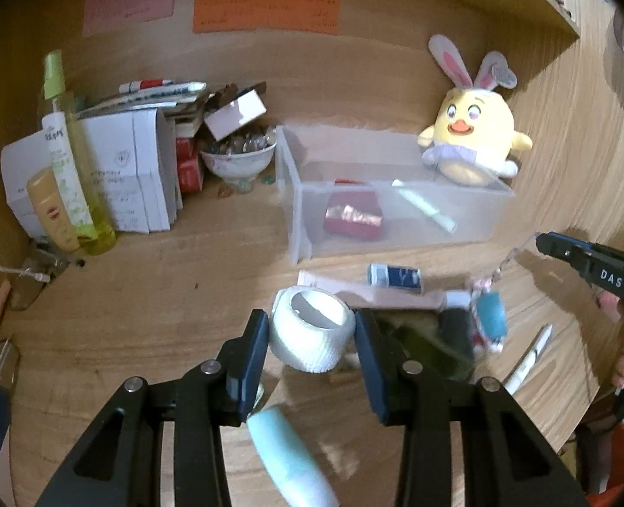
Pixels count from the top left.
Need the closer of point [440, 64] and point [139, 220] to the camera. Point [139, 220]
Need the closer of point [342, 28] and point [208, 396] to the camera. Point [208, 396]
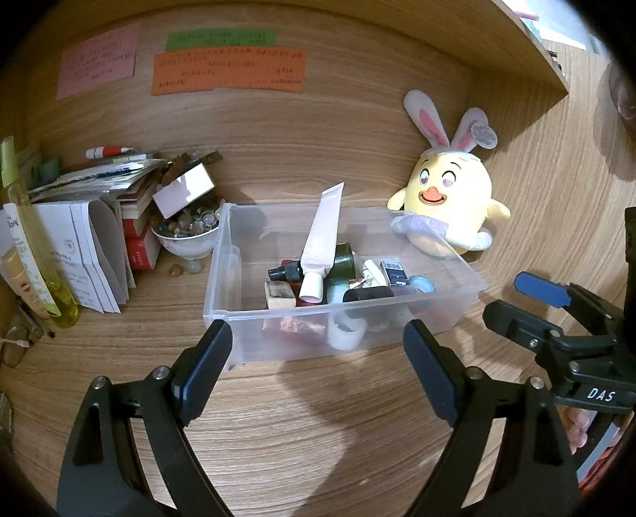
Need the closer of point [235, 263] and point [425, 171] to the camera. Point [235, 263]
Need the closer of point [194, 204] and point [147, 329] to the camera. Point [147, 329]
